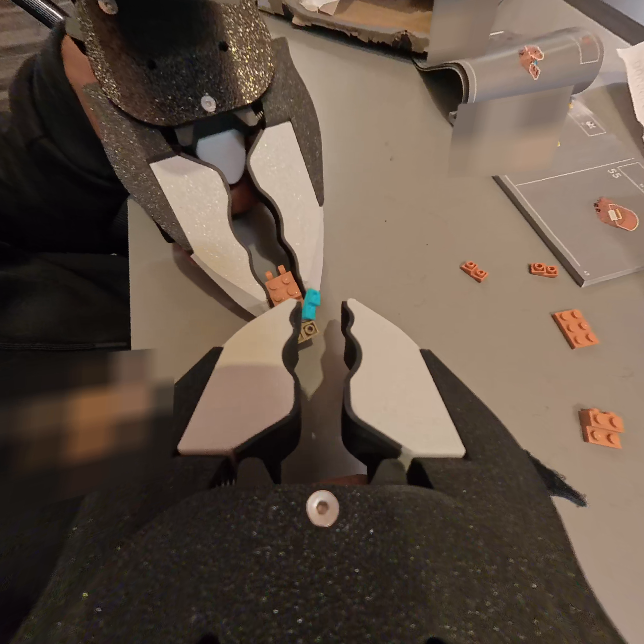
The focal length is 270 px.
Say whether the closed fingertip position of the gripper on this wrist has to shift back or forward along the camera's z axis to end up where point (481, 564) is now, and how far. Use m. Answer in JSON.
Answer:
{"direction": "back", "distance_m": 0.101}

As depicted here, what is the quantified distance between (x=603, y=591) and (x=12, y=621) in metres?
0.27

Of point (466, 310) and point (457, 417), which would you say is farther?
point (466, 310)

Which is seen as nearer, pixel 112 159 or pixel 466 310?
pixel 112 159

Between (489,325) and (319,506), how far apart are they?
0.17 m

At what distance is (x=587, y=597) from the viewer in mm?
43

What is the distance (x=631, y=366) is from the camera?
0.531ft

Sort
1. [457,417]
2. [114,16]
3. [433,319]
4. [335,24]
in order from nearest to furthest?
1. [457,417]
2. [114,16]
3. [433,319]
4. [335,24]

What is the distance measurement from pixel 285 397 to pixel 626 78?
0.48 m

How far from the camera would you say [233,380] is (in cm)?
8.1

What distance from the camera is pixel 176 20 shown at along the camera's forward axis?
107mm

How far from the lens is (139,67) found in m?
0.11

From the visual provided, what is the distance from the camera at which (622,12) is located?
1.129 feet

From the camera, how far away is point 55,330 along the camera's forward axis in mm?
183

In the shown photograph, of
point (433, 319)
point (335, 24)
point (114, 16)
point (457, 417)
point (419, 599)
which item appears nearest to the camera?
point (419, 599)

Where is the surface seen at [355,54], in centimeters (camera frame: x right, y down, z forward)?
(3.8, -30.6, 30.8)

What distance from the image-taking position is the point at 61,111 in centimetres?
17.1

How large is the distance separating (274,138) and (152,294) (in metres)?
0.13

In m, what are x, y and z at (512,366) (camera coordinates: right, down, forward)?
(0.115, 0.027, 0.163)

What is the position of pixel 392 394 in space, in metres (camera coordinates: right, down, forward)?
(0.020, 0.021, 0.078)

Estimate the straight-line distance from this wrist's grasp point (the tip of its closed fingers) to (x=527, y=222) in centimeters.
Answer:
18.4

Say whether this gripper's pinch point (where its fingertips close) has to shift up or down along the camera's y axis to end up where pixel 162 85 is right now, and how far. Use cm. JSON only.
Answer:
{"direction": "up", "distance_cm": 8.7}

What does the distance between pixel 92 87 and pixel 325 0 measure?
0.37 metres

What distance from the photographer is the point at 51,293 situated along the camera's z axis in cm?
19.6

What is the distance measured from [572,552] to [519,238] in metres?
0.21

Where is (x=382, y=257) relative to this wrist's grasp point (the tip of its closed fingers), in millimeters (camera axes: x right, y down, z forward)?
(44, -37, 51)
